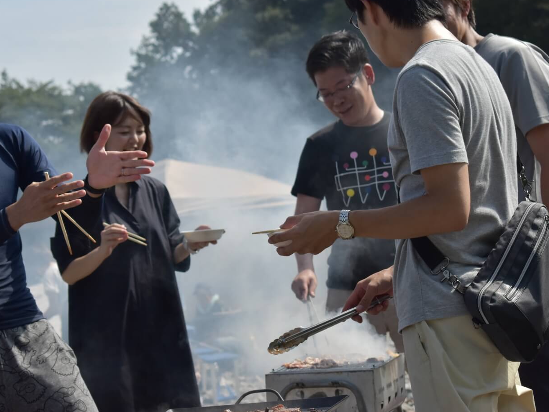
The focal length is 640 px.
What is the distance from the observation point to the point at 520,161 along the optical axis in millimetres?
2151

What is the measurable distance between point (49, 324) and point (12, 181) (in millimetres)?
576

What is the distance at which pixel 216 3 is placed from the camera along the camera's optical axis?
4074 cm

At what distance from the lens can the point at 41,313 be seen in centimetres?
255

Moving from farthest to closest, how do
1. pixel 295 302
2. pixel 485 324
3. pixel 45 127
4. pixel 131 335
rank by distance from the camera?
pixel 45 127, pixel 295 302, pixel 131 335, pixel 485 324

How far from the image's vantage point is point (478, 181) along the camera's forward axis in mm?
1645

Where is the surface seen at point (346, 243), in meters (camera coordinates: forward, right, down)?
(3.65, 0.41, 0.21)

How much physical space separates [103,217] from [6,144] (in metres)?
0.84

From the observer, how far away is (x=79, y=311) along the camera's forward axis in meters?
3.15

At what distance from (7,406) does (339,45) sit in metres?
2.45

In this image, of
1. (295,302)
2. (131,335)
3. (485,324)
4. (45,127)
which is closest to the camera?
(485,324)

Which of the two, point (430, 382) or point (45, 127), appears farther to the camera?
point (45, 127)

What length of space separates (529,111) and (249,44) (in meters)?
30.3

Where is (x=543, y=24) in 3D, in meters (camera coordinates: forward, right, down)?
(17.51, 7.46, -5.02)

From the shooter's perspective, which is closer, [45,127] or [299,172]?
[299,172]

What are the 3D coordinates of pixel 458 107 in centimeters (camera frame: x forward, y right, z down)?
(158, 46, -24)

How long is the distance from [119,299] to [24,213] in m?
1.10

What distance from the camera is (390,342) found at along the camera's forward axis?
392 cm

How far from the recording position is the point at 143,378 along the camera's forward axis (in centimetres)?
317

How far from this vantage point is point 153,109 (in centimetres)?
4119

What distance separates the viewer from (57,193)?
214cm

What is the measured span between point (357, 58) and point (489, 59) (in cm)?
134

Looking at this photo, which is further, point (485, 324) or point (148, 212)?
point (148, 212)
